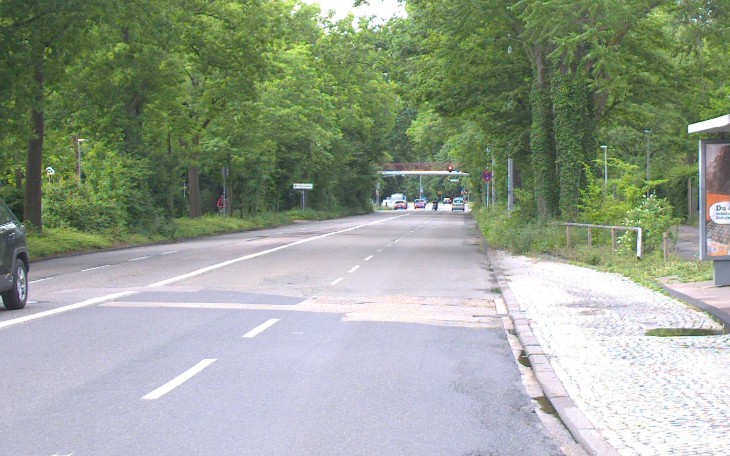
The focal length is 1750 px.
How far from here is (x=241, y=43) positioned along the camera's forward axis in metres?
70.9

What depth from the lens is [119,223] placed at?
60.6 m

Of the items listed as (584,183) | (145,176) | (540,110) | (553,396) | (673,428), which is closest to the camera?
(673,428)

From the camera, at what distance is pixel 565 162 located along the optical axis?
50.6 meters

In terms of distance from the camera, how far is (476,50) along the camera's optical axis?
48967 mm

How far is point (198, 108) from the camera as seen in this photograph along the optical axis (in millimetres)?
75287

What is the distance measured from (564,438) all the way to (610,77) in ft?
125

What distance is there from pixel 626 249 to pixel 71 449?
29525 mm

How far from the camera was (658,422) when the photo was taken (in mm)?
12372

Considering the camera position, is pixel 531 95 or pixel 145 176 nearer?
pixel 531 95

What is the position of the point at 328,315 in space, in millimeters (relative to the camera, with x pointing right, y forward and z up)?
(-491, 23613, -1173)

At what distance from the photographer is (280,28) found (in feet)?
220

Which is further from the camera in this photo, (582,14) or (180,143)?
(180,143)

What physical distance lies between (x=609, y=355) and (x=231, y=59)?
55.5 metres

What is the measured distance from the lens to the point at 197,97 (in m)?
75.0

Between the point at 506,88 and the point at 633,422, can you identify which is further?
the point at 506,88

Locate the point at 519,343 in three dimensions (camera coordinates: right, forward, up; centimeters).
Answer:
(174, 1973, -130)

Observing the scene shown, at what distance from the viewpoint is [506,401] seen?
1388 centimetres

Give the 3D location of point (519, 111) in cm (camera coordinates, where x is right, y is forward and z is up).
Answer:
(459, 5177, 342)

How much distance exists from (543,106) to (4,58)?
15909 millimetres

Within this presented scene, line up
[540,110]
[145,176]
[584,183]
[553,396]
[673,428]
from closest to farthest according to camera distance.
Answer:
1. [673,428]
2. [553,396]
3. [584,183]
4. [540,110]
5. [145,176]

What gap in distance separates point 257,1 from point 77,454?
58.1 metres

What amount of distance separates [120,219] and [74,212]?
4488 millimetres
